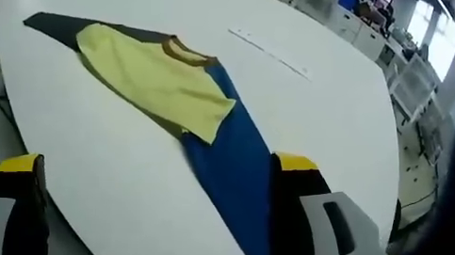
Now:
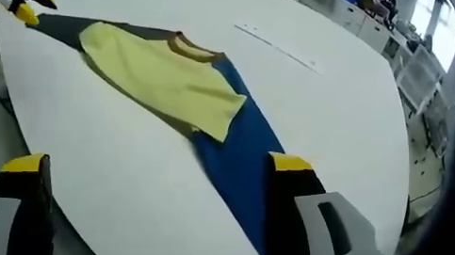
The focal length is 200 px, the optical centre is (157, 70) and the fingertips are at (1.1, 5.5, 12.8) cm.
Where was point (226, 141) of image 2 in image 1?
[214, 144]
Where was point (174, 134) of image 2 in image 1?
[166, 135]
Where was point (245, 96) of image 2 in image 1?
[235, 100]
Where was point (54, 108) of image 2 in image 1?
[50, 107]
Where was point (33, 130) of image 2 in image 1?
[30, 129]
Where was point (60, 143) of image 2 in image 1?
[55, 141]
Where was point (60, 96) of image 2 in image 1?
[56, 95]
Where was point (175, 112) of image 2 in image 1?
[167, 114]
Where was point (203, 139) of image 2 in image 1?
[193, 141]
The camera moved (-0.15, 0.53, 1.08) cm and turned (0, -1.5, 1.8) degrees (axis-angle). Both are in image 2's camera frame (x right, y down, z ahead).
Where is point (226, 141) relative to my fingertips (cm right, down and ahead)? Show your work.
Match in image 1: (214, 144)
Lens distortion: small
With the camera's turn undone = (214, 144) rotated by (0, 1.5, -1.8) degrees = (222, 143)
Parallax in x = 222 - 226 = -4 px, too small to triangulate
Depth by eye: about 26.3 cm
Right of the camera: about 10.0 cm
Down from the camera: about 10.4 cm
Offset = (right, down, depth) - fingertips = (10.0, 10.4, 26.3) - (1.1, 5.5, 12.8) = (8.9, 4.9, 13.5) cm
Would closing now pinch that exact spot? no
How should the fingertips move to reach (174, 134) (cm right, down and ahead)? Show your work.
Match in image 1: (166, 135)
Lens distortion: small
With the camera's turn undone = (166, 135) rotated by (0, 1.5, -1.8) degrees = (173, 135)
Parallax in x = 173 - 174 = -1 px, too small to triangulate
Depth by eye: about 28.0 cm
Right of the camera: about 2.5 cm
Down from the camera: about 9.4 cm
Offset = (right, down, depth) - fingertips = (2.5, 9.4, 28.0) - (1.1, 5.5, 12.8) = (1.4, 3.9, 15.2) cm
Would closing now pinch that exact spot? no
